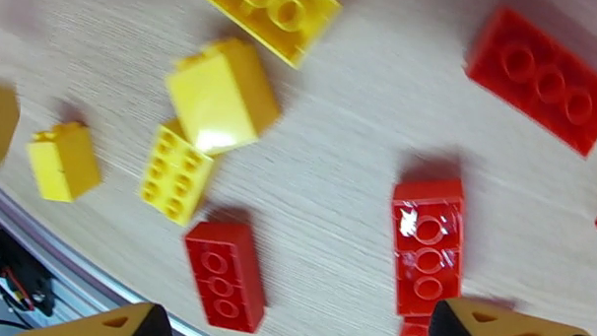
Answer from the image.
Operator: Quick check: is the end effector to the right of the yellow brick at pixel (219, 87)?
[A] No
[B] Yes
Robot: [B] Yes
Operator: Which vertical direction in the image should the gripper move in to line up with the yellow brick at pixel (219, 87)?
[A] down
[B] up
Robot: [B] up
